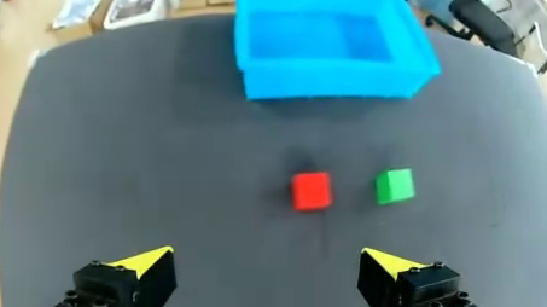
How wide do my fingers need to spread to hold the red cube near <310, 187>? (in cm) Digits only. 4
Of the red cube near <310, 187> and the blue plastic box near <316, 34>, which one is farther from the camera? blue plastic box
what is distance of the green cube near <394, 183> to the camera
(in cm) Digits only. 24
